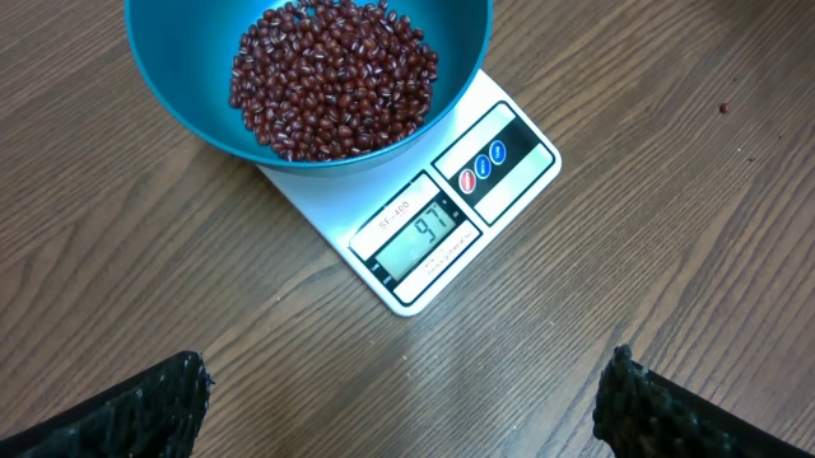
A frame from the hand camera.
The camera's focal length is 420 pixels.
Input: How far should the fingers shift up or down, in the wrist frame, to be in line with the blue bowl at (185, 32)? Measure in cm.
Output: 7.1 cm up
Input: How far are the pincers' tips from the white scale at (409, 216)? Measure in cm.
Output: approx. 16.7 cm
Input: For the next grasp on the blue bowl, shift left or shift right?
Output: left
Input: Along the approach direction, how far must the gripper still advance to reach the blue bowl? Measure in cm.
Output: approx. 16.6 cm
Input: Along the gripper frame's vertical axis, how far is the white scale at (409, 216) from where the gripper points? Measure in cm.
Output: 3.4 cm down
